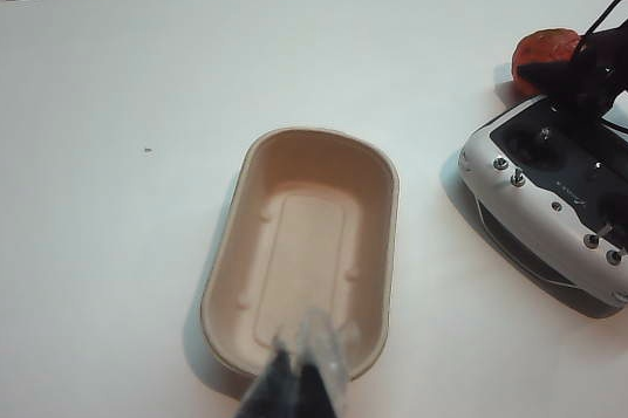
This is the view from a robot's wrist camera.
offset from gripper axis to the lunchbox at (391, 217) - right 4.1 cm, down 13.7 cm
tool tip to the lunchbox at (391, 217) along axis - 24.3 cm
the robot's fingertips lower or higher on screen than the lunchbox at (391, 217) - lower
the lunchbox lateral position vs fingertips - right 4.1 cm
